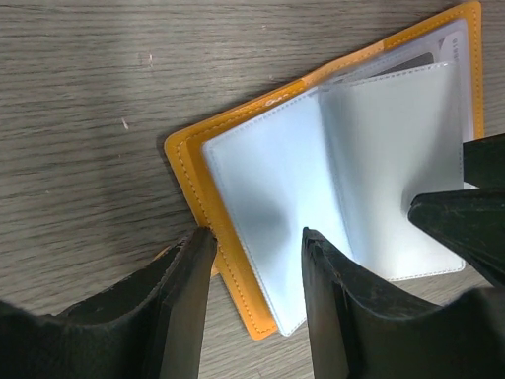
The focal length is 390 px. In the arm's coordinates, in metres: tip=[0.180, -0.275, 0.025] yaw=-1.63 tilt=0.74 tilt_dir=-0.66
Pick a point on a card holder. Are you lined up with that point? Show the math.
Card holder: pixel (184, 145)
Where the gripper would land if lowered straight down: (247, 233)
Offset right in the picture: about -0.022 m
Offset up in the picture: about 0.037 m
Picture right, in the arm's axes = (cos(yaw), sin(yaw)) = (cos(-1.63), sin(-1.63)) = (-0.059, -0.998)
Picture up, in the arm's axes = (-sin(yaw), cos(yaw)) = (0.998, -0.059)
Move = offset right * picture right + offset up * picture up = -0.022 * (-0.059, -0.998) + 0.037 * (0.998, -0.059) = (0.038, 0.020) m
Goal = tip + move = (0.180, -0.275) + (0.038, 0.020) = (0.218, -0.255) m
Distance to move = sqrt(0.038^2 + 0.020^2) = 0.043 m
Lined up (within 0.02 m)? 0.043 >= 0.02, so no
